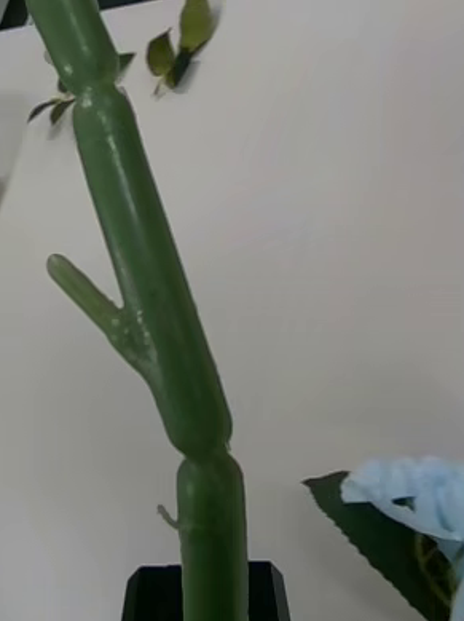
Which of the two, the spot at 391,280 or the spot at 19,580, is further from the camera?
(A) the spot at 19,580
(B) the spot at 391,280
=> (A) the spot at 19,580
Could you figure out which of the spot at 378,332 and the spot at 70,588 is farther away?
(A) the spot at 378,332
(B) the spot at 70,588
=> (B) the spot at 70,588
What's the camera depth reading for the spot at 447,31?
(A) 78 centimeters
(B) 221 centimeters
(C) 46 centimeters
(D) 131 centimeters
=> (C) 46 centimeters
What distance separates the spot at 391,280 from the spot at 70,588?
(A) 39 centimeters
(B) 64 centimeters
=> (A) 39 centimeters
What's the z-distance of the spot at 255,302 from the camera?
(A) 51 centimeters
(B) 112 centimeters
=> (A) 51 centimeters
